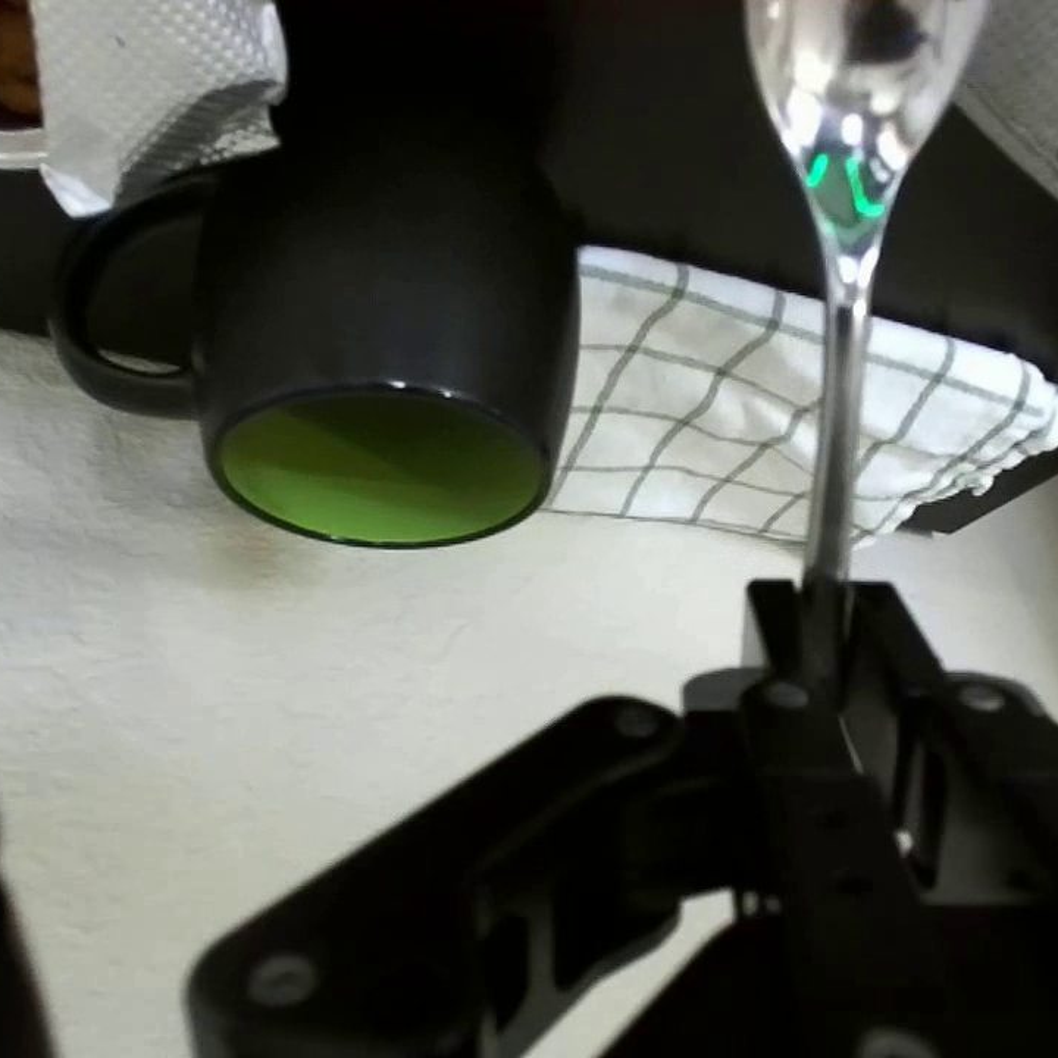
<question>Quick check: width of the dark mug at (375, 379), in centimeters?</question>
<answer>Maybe 13.4 cm.</answer>
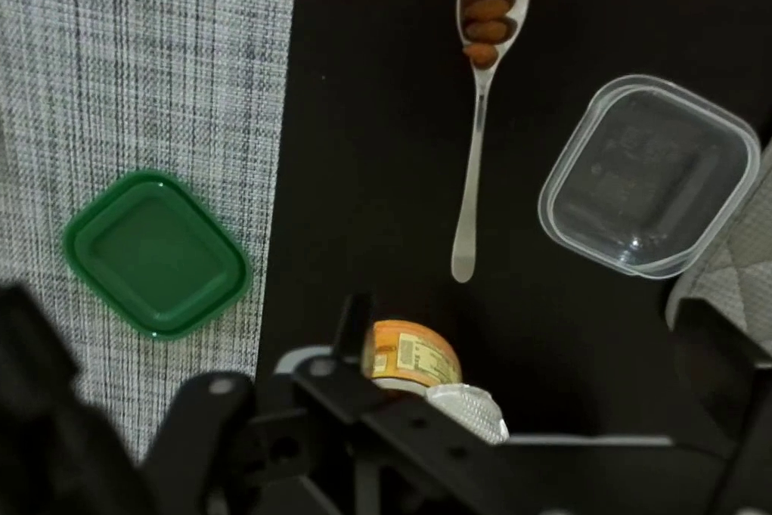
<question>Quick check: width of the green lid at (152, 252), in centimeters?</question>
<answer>Maybe 9.2 cm.</answer>
